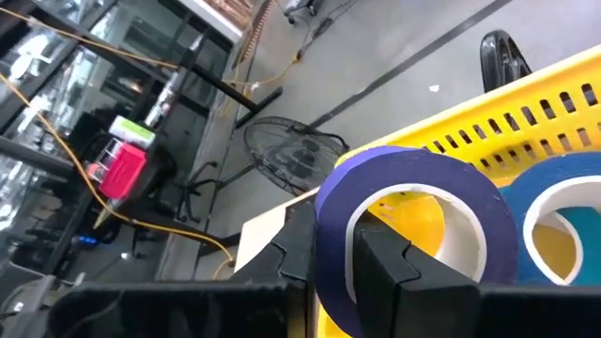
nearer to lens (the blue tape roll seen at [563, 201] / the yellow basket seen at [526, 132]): The blue tape roll.
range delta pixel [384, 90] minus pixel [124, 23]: -7.8 ft.
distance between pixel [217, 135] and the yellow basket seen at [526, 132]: 12.1 ft.
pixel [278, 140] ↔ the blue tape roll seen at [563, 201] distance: 4.2 ft.
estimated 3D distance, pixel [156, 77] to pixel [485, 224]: 14.2 ft.
